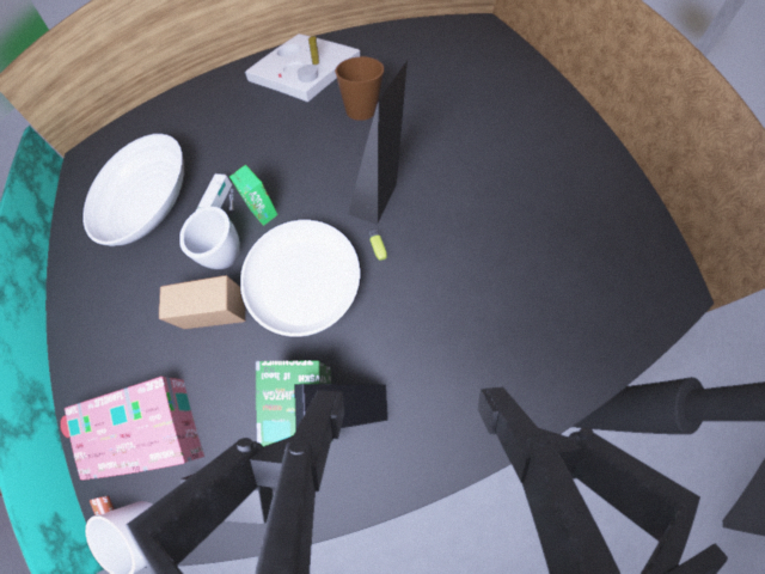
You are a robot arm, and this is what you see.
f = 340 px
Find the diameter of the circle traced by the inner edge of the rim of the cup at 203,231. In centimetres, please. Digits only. 5.8
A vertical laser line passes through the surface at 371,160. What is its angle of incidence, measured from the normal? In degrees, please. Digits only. 90
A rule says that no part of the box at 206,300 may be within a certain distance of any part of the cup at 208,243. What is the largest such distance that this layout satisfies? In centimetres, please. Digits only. 2.6
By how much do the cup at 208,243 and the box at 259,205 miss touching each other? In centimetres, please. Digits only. 3.1
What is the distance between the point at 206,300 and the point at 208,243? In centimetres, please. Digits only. 11.2
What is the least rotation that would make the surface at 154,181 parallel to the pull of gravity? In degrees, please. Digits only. 84
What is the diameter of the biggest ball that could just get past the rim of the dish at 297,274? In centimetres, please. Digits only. 13.5
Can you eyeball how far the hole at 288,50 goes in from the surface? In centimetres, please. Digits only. 1.9
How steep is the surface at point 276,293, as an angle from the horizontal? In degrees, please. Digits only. 0
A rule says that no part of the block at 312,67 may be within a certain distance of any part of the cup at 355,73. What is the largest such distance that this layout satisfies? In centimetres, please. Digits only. 6.5
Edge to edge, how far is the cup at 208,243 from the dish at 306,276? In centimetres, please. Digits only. 2.1
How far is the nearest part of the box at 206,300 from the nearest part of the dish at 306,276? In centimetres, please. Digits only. 0.7
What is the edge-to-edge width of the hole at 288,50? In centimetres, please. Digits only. 4.9
